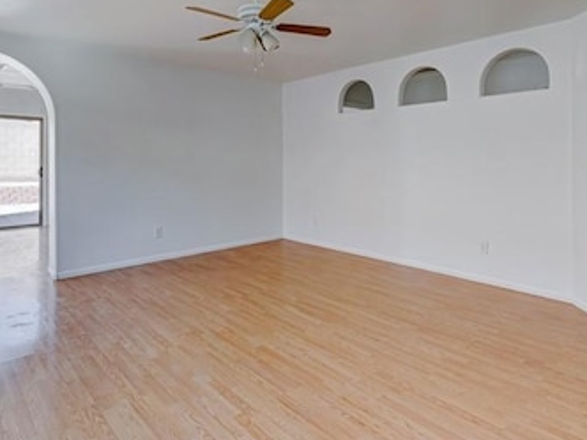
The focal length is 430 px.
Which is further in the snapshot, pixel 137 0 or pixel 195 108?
pixel 195 108

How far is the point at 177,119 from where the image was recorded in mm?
5425

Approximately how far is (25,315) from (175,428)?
2.21 meters

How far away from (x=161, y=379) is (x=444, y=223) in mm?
3414

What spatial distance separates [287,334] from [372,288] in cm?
139

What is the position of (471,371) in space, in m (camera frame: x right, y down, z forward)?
(1.06, 0.89, 2.79)

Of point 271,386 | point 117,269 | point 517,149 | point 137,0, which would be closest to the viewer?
point 271,386

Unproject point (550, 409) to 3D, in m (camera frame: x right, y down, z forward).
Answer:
(1.31, 0.94, 2.41)

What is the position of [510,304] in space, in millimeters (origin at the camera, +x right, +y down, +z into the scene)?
(1871, 700, 3966)

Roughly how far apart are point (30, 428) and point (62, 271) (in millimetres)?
2778

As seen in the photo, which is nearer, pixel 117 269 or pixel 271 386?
pixel 271 386

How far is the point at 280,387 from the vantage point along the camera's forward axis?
2.59 m

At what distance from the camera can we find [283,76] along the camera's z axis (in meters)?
6.13

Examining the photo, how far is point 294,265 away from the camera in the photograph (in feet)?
17.4

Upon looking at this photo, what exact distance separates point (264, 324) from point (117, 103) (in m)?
3.13

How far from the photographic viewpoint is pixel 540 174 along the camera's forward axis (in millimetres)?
4083

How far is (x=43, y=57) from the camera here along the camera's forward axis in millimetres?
4187

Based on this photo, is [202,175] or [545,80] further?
[202,175]

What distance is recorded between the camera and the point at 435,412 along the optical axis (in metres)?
2.38

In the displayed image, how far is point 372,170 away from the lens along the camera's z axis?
18.3 feet

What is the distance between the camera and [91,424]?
2219 mm

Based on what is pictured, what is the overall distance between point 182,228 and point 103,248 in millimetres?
1056

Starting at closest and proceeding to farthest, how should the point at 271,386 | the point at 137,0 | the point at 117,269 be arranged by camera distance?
the point at 271,386
the point at 137,0
the point at 117,269
